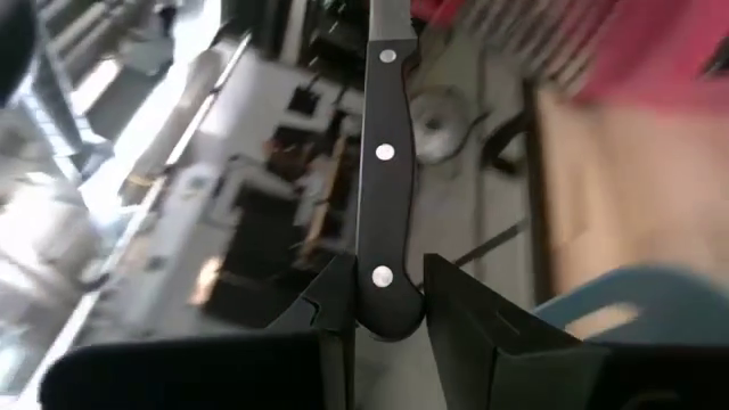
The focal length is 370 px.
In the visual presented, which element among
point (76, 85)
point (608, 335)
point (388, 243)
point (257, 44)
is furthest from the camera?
point (257, 44)

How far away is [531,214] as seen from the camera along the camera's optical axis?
44.5cm

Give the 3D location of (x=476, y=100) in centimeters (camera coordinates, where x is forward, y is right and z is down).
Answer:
(303.7, 90.7, -88.9)

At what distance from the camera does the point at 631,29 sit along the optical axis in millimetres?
335

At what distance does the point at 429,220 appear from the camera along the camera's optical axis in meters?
3.156

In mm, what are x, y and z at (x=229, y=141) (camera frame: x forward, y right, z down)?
(4043, -1511, -732)

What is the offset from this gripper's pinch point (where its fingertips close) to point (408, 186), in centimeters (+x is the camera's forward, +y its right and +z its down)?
(0.2, 0.2, -2.6)

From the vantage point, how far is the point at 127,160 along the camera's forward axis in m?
3.501

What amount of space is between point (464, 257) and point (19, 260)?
347.3 centimetres

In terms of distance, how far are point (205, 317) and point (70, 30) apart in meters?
2.670

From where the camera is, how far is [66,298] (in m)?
3.159

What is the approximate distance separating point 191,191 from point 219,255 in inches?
29.08

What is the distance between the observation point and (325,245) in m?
3.572

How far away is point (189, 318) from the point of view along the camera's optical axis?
3.367m

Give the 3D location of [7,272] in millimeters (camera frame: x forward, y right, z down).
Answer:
(2888, -2845, 510)

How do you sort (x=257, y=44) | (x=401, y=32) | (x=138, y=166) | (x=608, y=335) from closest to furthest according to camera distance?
1. (x=401, y=32)
2. (x=608, y=335)
3. (x=138, y=166)
4. (x=257, y=44)

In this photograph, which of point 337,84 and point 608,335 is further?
point 337,84

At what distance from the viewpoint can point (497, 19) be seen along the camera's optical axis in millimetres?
378

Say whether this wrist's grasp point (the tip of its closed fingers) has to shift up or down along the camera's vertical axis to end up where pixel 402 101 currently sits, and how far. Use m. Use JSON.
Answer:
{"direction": "up", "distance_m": 0.055}

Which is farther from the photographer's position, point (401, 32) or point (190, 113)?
point (190, 113)

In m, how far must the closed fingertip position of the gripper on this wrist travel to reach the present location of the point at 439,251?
2.723

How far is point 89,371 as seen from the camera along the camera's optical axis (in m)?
0.035

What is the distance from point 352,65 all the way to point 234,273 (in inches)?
118.29

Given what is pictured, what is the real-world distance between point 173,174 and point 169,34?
1.466 m

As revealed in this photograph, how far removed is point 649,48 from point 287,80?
4.596 meters

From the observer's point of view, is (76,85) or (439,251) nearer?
(439,251)

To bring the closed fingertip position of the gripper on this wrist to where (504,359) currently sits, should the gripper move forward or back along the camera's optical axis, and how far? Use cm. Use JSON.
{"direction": "back", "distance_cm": 5.5}
